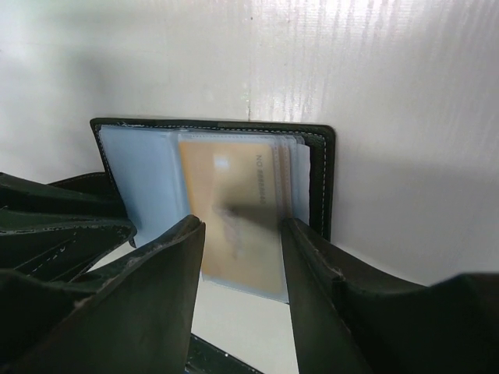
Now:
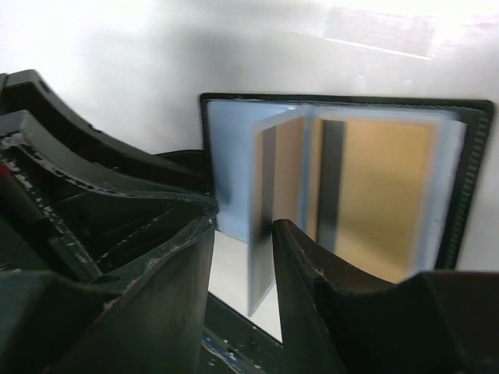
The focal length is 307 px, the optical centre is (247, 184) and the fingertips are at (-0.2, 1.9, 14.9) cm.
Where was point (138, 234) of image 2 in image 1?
[45, 267]
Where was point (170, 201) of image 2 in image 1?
[75, 230]
